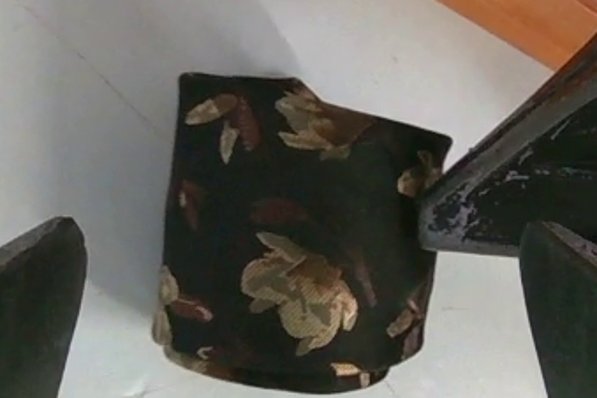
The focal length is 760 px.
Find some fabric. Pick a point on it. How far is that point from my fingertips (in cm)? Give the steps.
Where the fingertips would meet: pixel (295, 236), depth ≈ 14.9 cm
Fabric: pixel (294, 280), depth ≈ 19.0 cm
Forward = object depth - fingertip depth = 19.0 - 14.9 = 4.1 cm
Right of the fingertips ≈ -0.1 cm
Down from the fingertips ≈ 1.6 cm
Distance = √(forward² + right² + down²) = √(4.1² + (-0.1)² + 1.6²) = 4.4 cm
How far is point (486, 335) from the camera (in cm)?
31.2
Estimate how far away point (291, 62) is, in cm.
27.0
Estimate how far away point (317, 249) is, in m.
0.191
